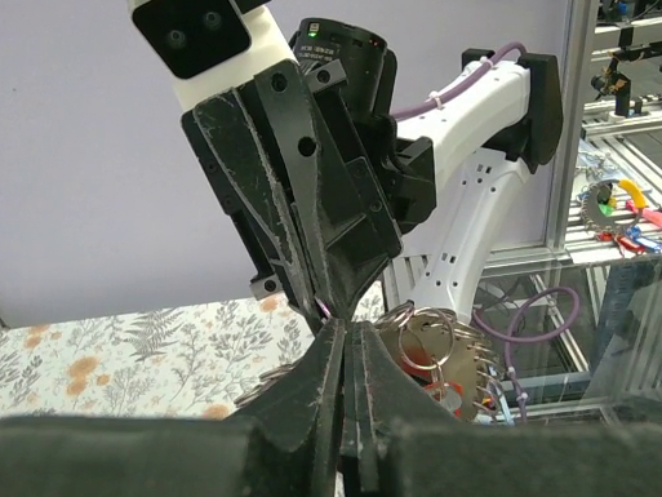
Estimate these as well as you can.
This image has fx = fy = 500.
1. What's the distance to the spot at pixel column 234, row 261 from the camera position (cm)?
88.7 centimeters.
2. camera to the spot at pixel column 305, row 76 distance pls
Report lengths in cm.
22.9 centimeters.
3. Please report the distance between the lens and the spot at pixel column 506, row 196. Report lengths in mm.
533 millimeters.
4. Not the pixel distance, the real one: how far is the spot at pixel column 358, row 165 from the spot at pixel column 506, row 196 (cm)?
34.7 centimeters.
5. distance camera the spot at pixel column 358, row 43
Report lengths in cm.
29.7 centimeters.
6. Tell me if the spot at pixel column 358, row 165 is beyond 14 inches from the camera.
No.
